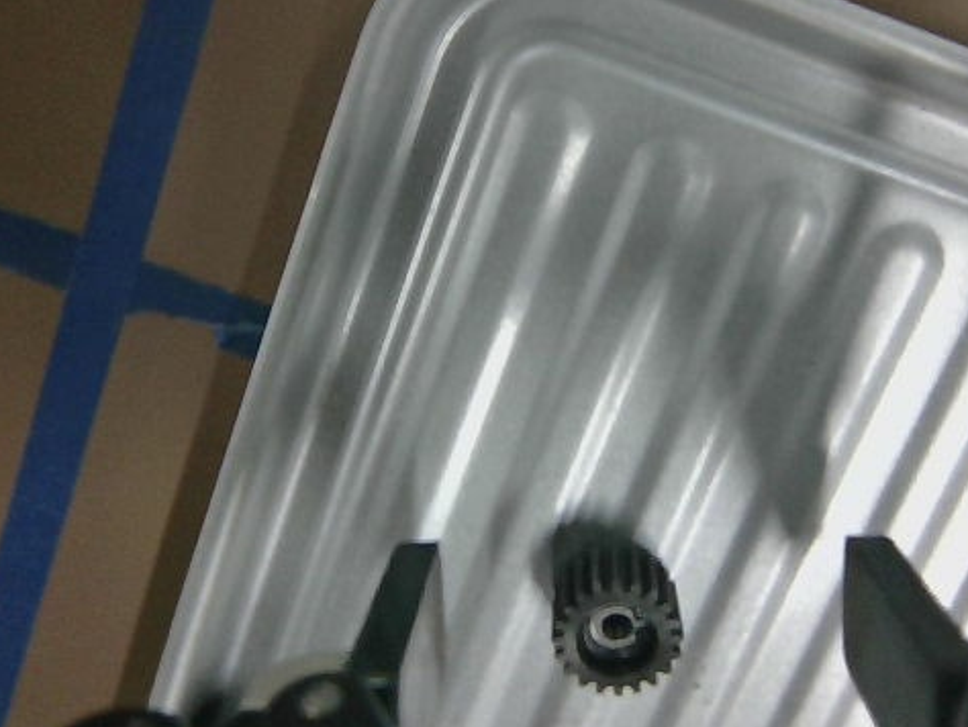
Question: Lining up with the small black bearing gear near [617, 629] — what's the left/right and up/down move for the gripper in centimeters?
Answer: left 0.4 cm, then down 0.5 cm

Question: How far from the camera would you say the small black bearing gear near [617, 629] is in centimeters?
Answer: 15.6 cm

